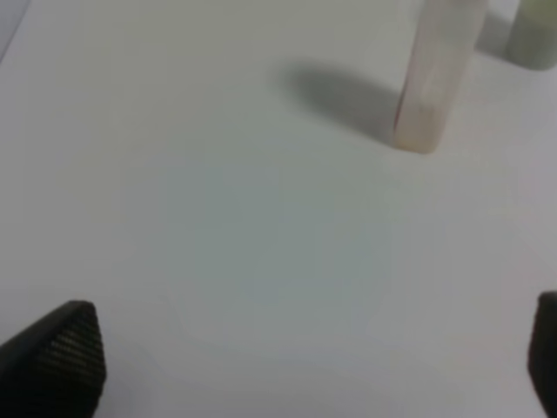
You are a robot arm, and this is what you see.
The camera sees the surface at x=454, y=77 at a depth of 36 cm.
Looking at the surface at x=509, y=14 and the surface at x=454, y=46, what sits nearer the lens is the surface at x=454, y=46.
From where the picture was taken, the surface at x=474, y=34 is about 34 cm away.
The camera sees the surface at x=464, y=63 at a depth of 35 cm.
